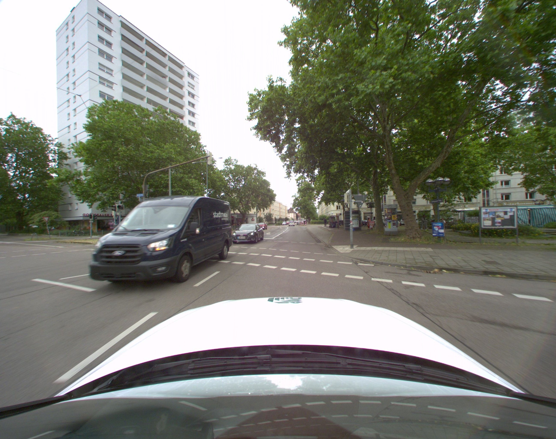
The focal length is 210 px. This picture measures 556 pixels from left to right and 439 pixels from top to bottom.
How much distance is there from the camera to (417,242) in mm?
13166

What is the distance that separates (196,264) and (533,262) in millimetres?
10782

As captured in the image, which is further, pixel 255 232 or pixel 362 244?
pixel 255 232

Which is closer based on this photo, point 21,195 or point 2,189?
point 2,189

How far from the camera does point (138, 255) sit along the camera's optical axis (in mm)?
4659

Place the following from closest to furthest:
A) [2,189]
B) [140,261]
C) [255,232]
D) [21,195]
[140,261] → [255,232] → [2,189] → [21,195]

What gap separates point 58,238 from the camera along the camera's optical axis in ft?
103

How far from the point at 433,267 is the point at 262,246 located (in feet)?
29.9

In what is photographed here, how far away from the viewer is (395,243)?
13674mm

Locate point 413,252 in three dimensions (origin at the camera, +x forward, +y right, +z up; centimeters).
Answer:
(946, 599, -154)

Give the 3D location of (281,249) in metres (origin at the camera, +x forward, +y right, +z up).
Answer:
(11.99, -0.01, -1.77)

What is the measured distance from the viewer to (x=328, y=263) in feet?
25.8

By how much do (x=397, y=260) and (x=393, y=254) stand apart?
1.35m

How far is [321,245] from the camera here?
14239mm

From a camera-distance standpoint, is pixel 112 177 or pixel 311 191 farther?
pixel 311 191

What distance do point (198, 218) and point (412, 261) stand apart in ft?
25.3

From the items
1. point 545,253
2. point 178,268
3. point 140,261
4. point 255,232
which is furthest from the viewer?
point 255,232

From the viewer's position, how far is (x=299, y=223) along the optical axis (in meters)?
74.6

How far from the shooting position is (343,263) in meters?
8.03

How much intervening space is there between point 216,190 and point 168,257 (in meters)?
44.5

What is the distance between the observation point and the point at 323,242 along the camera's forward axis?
55.2ft

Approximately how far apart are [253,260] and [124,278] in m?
4.47

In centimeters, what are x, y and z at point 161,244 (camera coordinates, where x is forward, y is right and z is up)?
(489, -283, -61)
